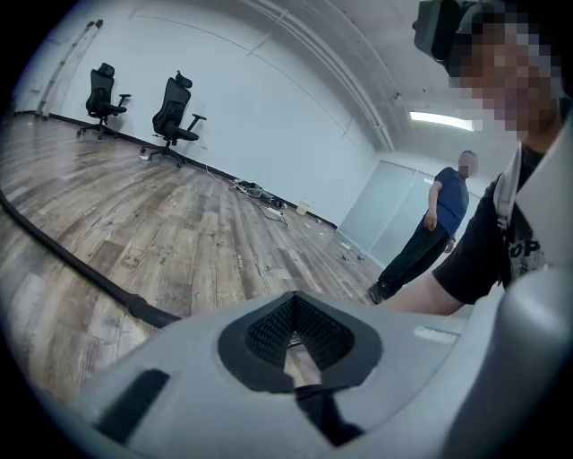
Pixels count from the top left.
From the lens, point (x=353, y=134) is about 9 ft away.
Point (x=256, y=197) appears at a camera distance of 7 ft.
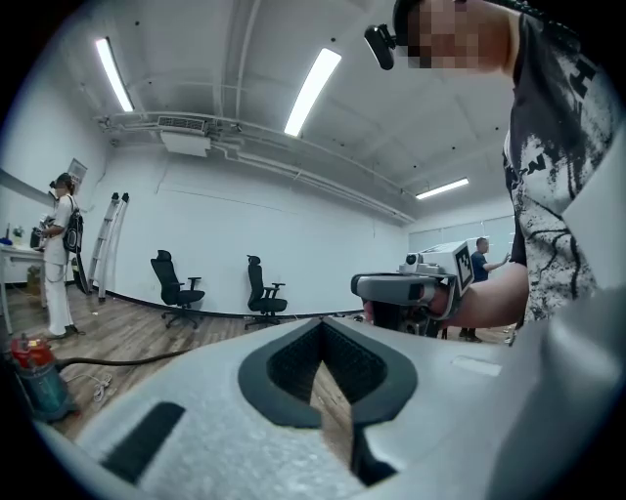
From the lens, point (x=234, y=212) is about 8 ft away.
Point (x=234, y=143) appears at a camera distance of 7 ft.
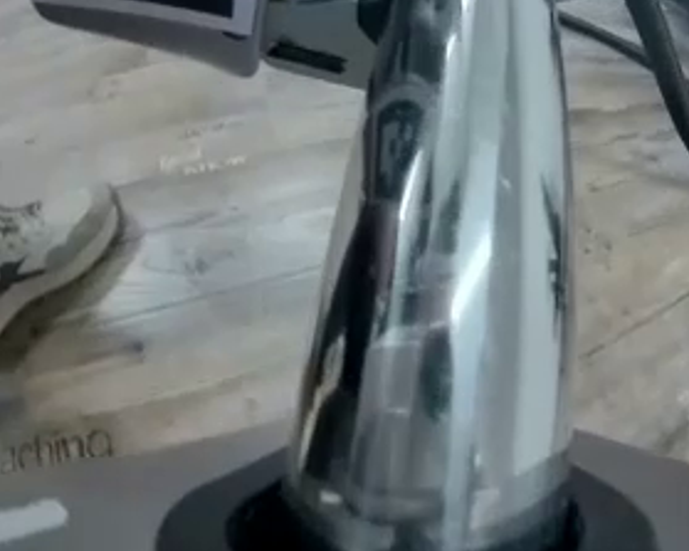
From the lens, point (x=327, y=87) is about 2 ft away.
